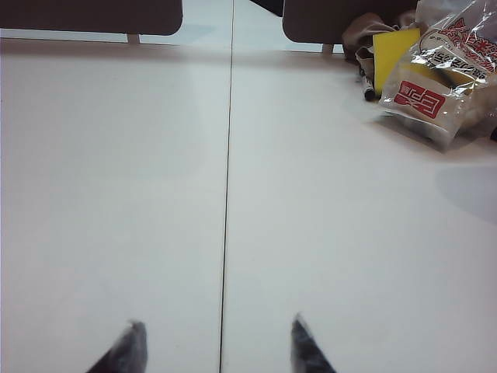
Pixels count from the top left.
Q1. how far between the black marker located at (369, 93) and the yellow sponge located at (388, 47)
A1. around 7.8 cm

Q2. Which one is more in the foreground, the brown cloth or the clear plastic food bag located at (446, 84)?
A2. the clear plastic food bag

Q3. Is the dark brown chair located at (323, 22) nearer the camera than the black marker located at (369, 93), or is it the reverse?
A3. the black marker

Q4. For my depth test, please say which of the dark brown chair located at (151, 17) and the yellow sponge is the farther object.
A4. the dark brown chair

